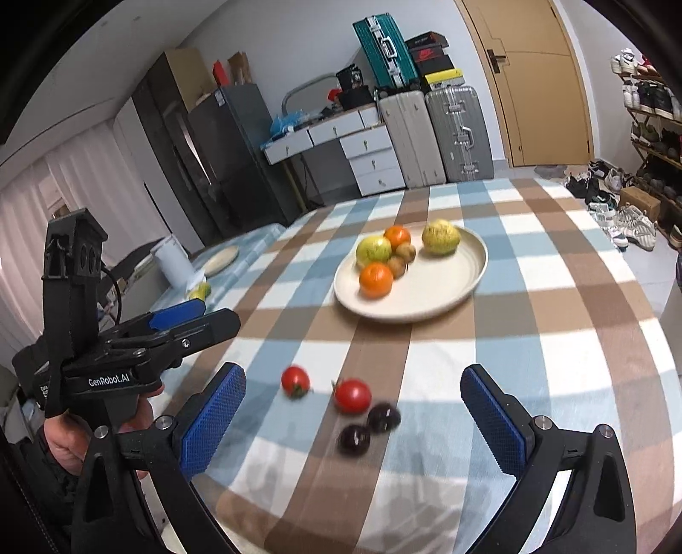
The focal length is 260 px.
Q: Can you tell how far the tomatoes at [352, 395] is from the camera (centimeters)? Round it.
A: 23
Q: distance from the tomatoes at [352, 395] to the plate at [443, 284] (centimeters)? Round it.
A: 20
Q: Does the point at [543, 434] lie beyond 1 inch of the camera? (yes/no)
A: Yes
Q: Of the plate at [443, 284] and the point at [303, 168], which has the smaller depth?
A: plate at [443, 284]
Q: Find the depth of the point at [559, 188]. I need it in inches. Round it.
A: 18
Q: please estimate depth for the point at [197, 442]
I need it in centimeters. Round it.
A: 7
